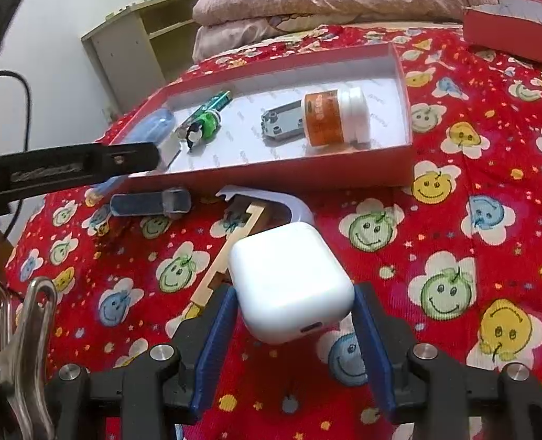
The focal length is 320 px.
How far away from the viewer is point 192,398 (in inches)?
2.76

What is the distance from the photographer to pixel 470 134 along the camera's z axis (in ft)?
0.643

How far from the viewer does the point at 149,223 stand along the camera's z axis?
0.808 ft

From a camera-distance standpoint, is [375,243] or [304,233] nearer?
[304,233]

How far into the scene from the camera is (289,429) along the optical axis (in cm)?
12.2

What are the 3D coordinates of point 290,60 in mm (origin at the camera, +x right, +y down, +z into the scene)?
(18, -168, 311)

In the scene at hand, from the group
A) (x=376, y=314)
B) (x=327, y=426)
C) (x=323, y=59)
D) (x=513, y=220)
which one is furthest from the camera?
(x=323, y=59)

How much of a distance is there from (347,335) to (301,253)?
0.053 meters

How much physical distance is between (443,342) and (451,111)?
0.184 meters

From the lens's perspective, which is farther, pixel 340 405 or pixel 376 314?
pixel 340 405

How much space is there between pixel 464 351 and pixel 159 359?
4.80 inches

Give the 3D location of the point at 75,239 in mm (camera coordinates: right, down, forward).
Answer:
(-191, 20, 274)

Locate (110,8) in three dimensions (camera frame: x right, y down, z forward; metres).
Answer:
(-0.902, -1.130, 1.317)

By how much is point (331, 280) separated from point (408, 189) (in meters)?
0.110

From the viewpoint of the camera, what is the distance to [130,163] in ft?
0.587

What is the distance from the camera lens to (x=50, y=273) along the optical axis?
0.254 metres

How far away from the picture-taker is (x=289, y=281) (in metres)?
0.114

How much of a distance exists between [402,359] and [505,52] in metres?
0.420

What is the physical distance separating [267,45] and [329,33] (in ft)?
0.462

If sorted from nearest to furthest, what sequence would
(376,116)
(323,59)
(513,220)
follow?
(513,220) → (376,116) → (323,59)

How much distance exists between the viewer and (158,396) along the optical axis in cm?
6.5

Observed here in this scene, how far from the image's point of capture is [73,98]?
1.261 metres

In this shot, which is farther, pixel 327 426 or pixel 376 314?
pixel 327 426
